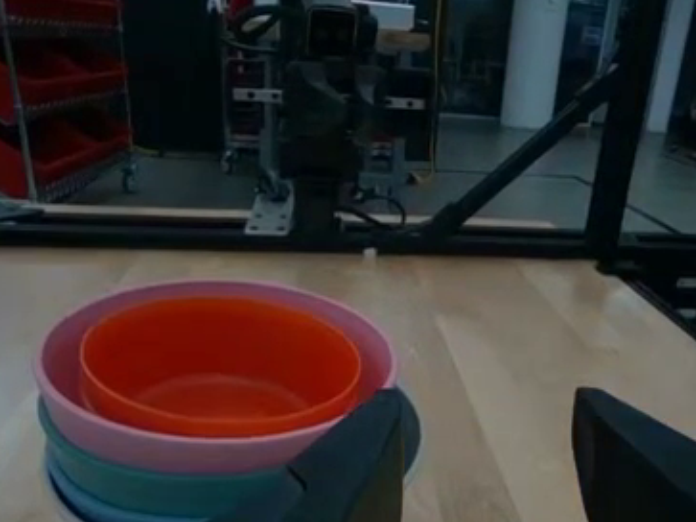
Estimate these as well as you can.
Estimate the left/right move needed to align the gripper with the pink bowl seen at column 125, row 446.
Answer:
Left 123mm.
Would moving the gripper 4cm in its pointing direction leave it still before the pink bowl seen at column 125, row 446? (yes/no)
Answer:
Yes.
